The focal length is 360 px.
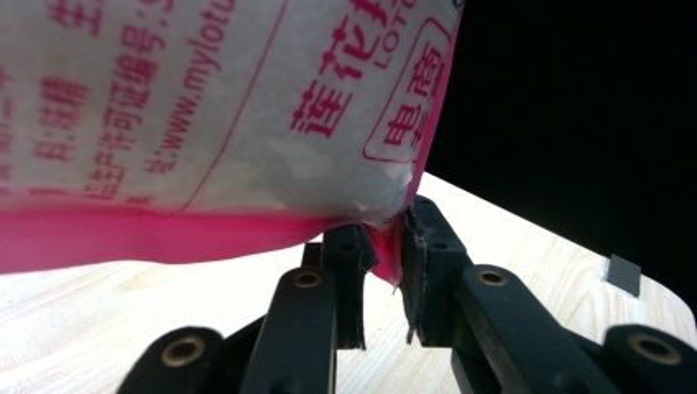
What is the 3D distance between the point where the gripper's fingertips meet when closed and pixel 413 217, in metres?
0.026

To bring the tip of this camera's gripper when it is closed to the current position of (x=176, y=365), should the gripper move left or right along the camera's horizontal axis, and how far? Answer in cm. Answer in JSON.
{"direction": "left", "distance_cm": 3.4}

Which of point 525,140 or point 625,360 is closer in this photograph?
point 625,360

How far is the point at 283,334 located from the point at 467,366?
0.039 metres

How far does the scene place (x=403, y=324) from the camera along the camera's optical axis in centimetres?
18.9

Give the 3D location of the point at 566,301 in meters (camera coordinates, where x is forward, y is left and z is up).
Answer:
(0.232, -0.143, -0.068)

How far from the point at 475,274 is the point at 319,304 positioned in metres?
0.033

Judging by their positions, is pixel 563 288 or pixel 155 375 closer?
pixel 155 375

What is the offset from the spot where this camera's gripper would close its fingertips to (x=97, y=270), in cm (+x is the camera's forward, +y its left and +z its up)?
(6.6, 13.7, -3.0)

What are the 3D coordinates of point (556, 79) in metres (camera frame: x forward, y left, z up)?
(0.315, -0.185, 0.105)

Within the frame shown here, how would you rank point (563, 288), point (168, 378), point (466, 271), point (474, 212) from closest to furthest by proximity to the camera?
point (168, 378) < point (466, 271) < point (563, 288) < point (474, 212)

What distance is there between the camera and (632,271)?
10.83 inches

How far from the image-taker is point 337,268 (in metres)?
0.075

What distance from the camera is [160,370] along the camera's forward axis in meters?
0.050

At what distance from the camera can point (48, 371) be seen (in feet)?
0.444

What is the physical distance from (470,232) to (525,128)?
5.22 inches

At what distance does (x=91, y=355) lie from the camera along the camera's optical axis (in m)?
0.143

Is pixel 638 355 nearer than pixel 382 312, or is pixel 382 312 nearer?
pixel 638 355

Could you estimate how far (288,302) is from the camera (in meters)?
0.062

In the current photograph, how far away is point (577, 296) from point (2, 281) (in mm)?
324

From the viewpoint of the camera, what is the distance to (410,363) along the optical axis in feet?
0.556

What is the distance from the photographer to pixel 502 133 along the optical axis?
1.147ft

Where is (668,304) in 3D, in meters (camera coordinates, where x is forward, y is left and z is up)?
(0.254, -0.229, -0.077)

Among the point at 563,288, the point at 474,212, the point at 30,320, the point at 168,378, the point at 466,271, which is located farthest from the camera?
the point at 474,212

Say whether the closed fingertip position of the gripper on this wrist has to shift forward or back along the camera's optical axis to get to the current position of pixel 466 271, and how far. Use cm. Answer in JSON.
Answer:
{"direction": "back", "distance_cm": 3.9}

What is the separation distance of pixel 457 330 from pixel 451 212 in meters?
0.232
